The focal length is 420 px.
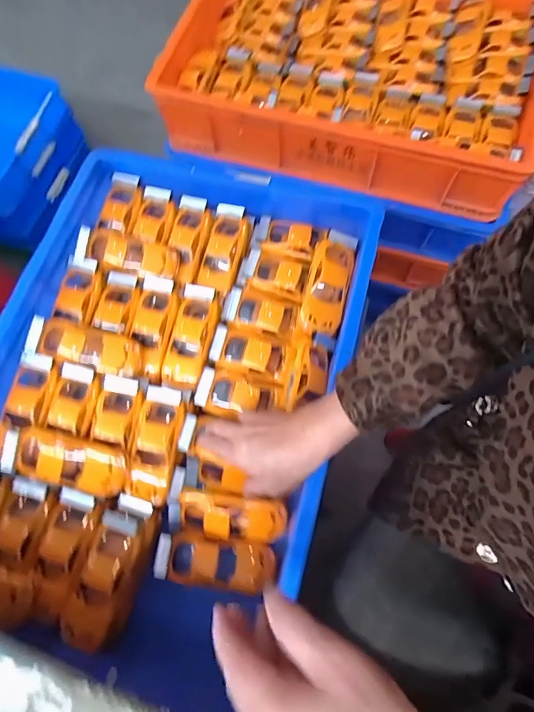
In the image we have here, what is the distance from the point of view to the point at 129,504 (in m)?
0.482

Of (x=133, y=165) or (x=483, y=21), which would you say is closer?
(x=133, y=165)

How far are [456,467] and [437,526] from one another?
5.9cm

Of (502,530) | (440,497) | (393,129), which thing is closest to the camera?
(502,530)

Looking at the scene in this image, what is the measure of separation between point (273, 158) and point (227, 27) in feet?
0.835

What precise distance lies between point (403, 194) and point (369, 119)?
0.429 ft

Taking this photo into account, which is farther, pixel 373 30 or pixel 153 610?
pixel 373 30

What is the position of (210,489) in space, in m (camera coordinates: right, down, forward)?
(-0.066, 0.156, 0.492)

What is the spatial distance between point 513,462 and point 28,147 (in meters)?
1.239

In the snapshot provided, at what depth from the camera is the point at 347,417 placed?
37.4 cm

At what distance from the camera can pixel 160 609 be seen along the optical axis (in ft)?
1.541

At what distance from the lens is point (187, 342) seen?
0.540 metres

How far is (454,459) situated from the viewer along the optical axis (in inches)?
16.19

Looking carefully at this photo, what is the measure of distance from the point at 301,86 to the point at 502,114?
0.325 metres

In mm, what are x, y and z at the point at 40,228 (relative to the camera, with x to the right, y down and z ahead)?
(-599, -338, 1113)

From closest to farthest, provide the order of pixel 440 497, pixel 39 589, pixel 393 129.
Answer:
1. pixel 440 497
2. pixel 39 589
3. pixel 393 129

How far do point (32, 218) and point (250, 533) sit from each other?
101.0cm

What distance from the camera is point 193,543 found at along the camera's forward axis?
0.488 meters

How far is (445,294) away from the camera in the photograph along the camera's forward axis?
33.0cm

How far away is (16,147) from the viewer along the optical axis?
1.013 meters

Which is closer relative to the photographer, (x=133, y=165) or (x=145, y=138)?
(x=133, y=165)

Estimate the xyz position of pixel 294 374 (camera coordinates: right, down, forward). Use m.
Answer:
(0.033, 0.022, 0.502)

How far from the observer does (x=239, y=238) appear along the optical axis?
564 mm
